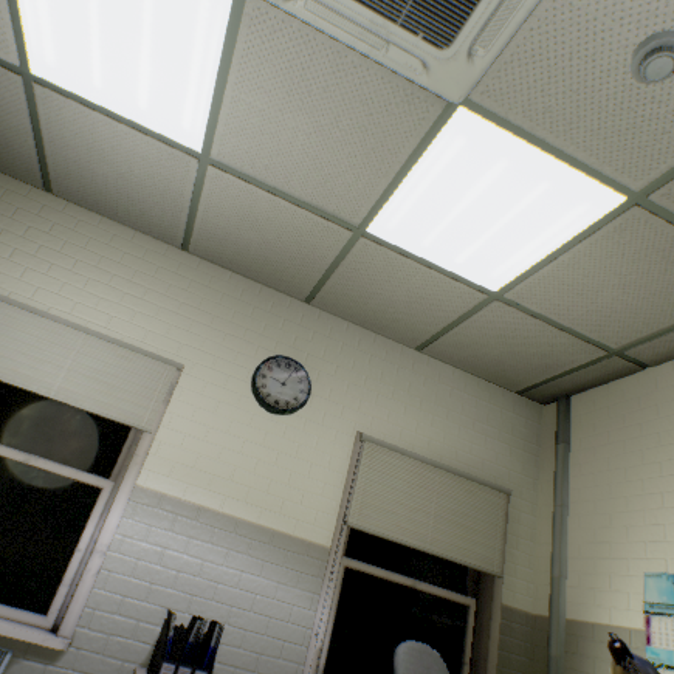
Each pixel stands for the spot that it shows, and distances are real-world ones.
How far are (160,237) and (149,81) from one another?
50.5 inches

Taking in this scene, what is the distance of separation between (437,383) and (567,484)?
1.22m

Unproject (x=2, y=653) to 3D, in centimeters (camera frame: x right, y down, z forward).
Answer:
(-172, 162, 234)

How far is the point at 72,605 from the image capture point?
255 centimetres

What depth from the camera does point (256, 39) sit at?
221 centimetres

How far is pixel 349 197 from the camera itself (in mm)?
2877

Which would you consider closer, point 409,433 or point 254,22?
point 254,22

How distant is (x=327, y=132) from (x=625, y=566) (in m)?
3.15

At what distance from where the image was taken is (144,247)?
358 cm

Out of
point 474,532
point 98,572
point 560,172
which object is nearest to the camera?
point 560,172

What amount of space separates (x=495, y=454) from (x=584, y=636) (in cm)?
134

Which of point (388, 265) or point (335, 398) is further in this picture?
point (335, 398)

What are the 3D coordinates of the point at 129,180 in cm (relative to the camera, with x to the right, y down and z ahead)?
(-134, -100, 315)

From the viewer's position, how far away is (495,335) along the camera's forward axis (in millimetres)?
3719

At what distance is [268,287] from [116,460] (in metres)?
1.67

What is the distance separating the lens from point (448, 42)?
2.00m

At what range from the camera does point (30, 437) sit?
2.96m

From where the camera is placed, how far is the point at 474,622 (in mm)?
3549

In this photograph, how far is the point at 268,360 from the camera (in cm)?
354

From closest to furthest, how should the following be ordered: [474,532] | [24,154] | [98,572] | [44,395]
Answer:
[98,572] → [44,395] → [24,154] → [474,532]

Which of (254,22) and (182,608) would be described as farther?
(182,608)

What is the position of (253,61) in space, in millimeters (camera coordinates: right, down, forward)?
(-388, -1247, 2298)

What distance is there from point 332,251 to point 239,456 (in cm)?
150
